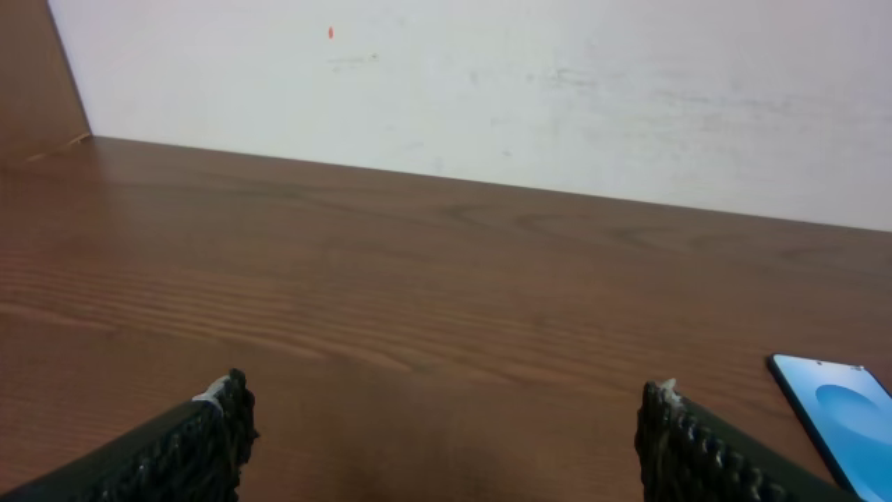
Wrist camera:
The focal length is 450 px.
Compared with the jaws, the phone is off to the right.
